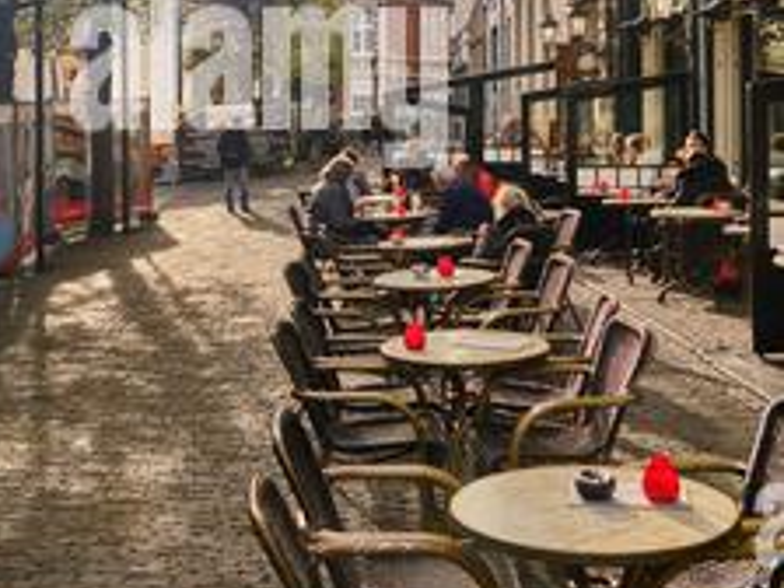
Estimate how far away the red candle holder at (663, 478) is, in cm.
406.2
